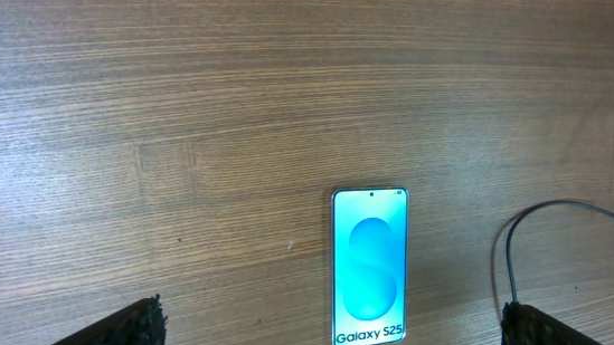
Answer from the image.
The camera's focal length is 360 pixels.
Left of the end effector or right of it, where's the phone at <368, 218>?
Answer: Right
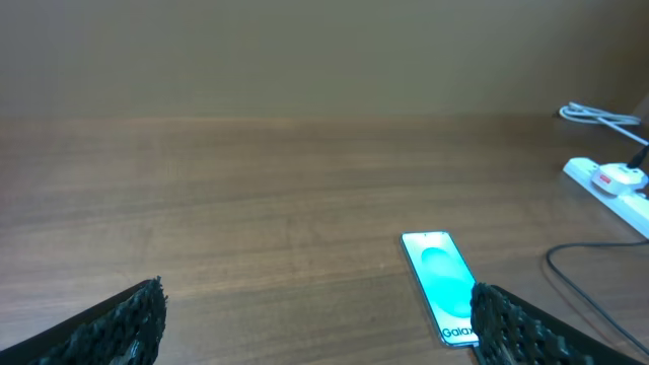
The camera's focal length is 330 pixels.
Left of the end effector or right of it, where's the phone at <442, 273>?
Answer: Right
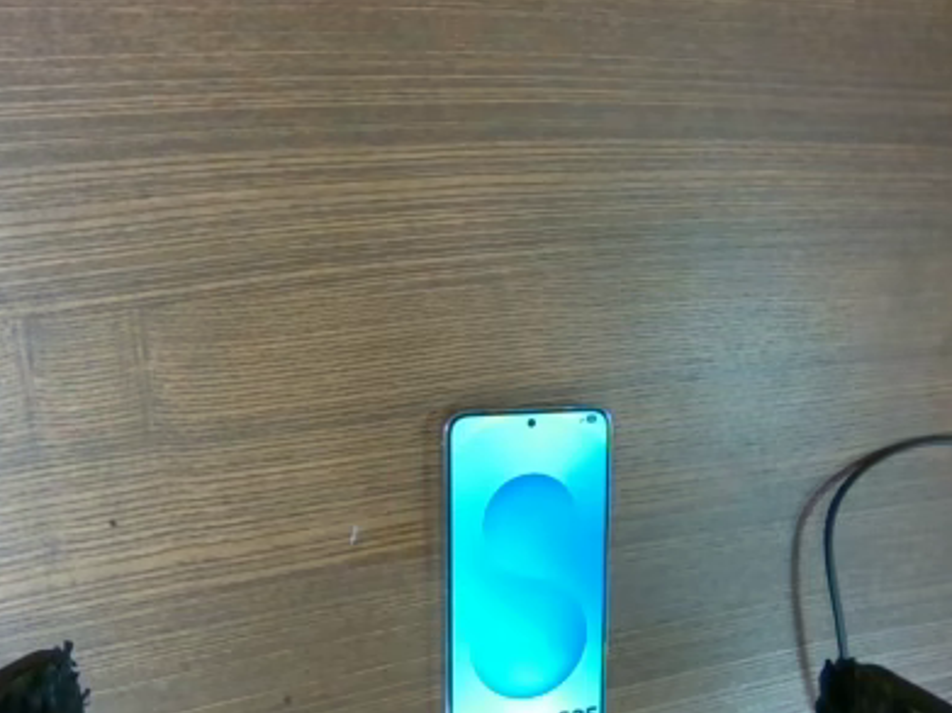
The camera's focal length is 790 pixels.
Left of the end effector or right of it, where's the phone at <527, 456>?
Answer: Right
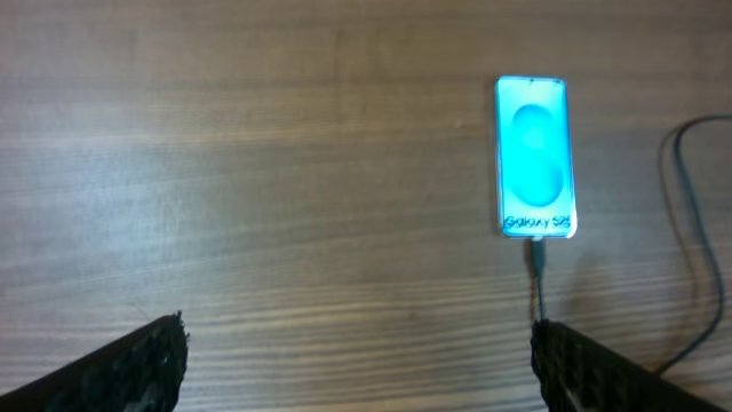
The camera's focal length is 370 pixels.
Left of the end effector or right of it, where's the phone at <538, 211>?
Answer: Right
